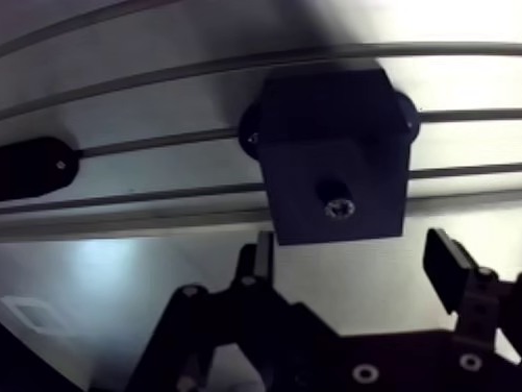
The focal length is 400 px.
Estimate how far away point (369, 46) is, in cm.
22.3
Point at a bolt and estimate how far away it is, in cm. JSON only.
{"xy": [341, 207], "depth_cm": 20.7}
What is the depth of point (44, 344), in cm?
52.3
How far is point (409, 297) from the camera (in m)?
0.380
